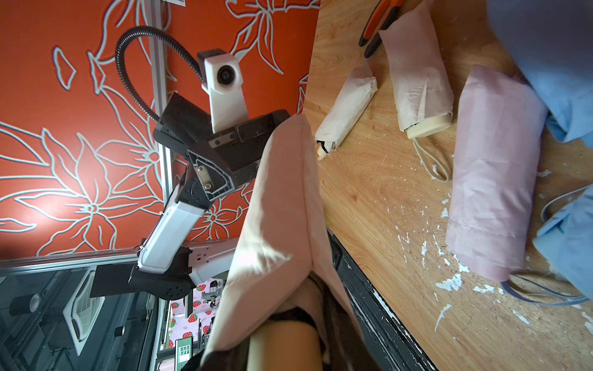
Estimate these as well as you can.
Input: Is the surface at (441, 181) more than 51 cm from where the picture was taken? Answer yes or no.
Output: No
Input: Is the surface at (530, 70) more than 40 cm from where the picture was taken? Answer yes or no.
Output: No
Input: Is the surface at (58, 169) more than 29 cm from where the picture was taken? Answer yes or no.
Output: Yes
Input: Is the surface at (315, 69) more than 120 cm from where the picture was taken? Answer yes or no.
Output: No
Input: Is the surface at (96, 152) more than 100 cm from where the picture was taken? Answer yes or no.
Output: No
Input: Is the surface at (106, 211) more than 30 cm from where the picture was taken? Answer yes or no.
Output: Yes
